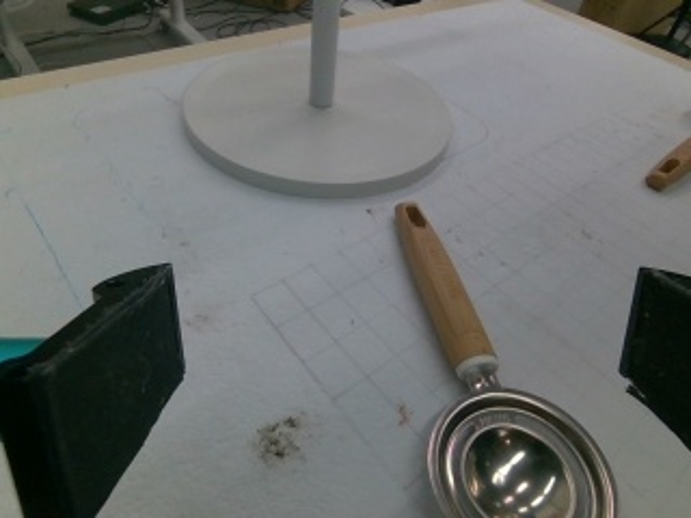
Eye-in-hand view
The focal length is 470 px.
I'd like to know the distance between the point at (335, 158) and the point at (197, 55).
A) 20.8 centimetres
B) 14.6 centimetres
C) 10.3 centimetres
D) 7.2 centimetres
A) 20.8 centimetres
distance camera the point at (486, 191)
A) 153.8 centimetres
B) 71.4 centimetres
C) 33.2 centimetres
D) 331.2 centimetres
C) 33.2 centimetres
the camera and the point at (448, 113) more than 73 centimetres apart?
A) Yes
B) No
B) No
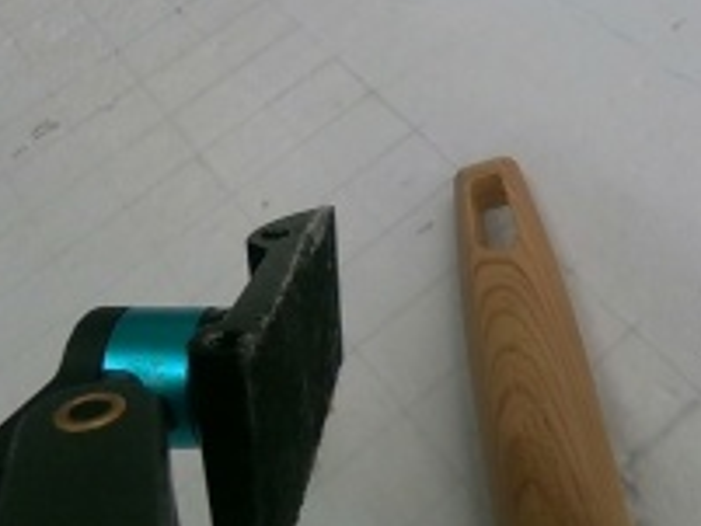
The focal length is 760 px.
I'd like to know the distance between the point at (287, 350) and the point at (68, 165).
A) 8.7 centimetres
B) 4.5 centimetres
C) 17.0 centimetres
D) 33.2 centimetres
C) 17.0 centimetres
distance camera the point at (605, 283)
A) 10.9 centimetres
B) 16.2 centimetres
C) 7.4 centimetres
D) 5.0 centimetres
B) 16.2 centimetres
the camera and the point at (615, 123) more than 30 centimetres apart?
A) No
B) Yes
A) No
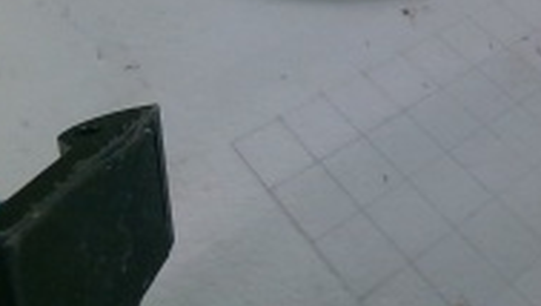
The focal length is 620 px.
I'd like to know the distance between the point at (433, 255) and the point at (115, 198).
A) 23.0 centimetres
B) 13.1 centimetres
B) 13.1 centimetres
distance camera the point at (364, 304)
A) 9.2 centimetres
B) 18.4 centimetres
B) 18.4 centimetres
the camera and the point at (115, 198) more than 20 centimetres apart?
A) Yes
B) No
B) No
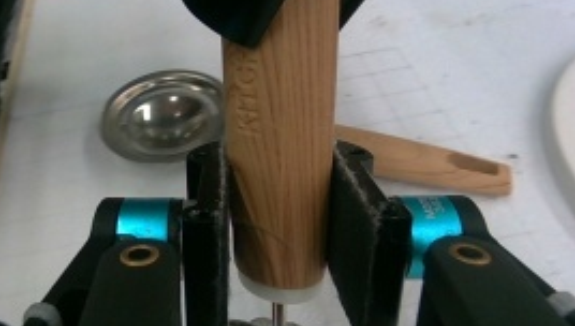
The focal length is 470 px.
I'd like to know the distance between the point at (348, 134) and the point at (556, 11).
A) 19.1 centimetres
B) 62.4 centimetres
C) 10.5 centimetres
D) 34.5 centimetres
A) 19.1 centimetres
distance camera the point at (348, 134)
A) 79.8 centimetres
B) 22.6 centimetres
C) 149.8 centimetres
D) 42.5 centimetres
B) 22.6 centimetres
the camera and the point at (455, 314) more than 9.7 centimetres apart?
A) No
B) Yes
A) No
